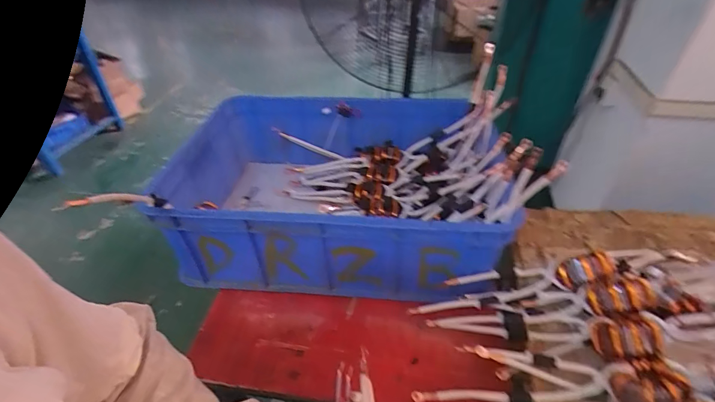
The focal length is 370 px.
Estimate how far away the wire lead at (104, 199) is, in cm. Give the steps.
Opposite edges: (52, 208), (172, 206)
Actual size ≈ 16.2 cm
Size in pixels = √((172 - 52)² + (208 - 206)²) = 120 px
Depth = focal length × actual size / size in pixels = 370 × 16.2 / 120 = 50.0 cm
